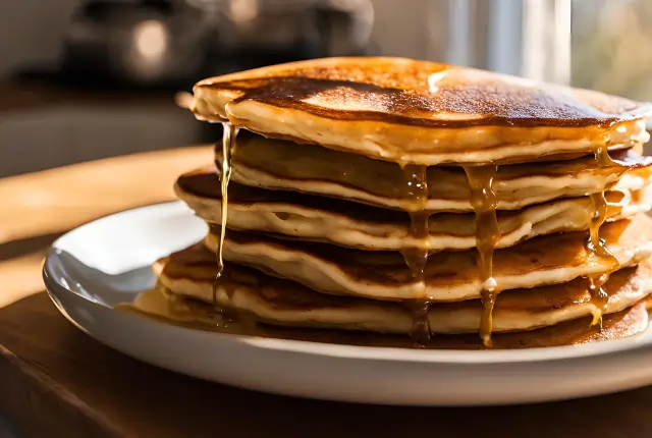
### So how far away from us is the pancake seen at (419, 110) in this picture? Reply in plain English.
Estimated at 14.6 in.

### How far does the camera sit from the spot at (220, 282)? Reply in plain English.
Looks like 15.7 in.

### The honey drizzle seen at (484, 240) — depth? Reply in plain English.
Maybe 14.4 in.

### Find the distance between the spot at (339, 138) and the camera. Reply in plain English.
About 14.3 in.

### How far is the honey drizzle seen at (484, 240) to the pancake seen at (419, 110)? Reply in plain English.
They're about 1.6 in apart.

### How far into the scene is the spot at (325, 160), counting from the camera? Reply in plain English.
Estimated at 15.2 in.

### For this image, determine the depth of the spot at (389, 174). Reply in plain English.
The camera is 14.8 in from the spot at (389, 174).

